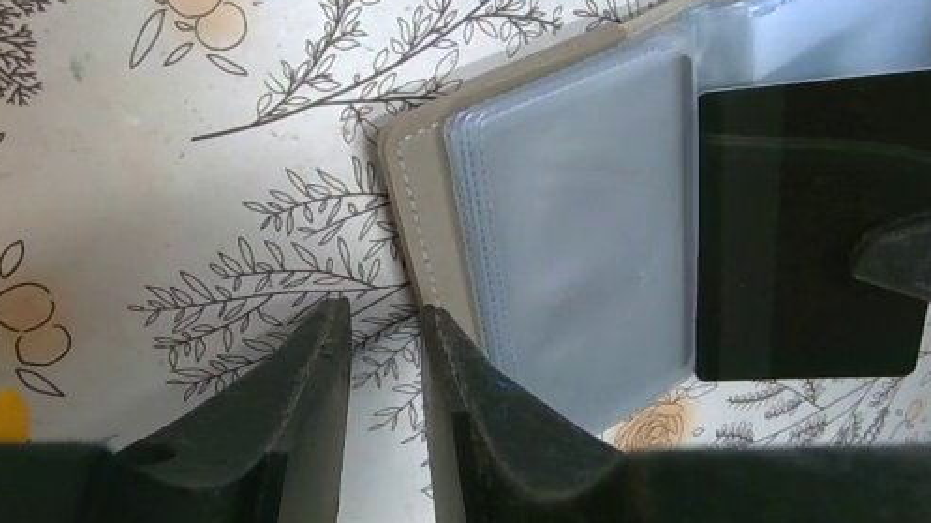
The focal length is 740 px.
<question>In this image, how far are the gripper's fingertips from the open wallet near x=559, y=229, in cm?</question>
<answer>approx 4.3 cm</answer>
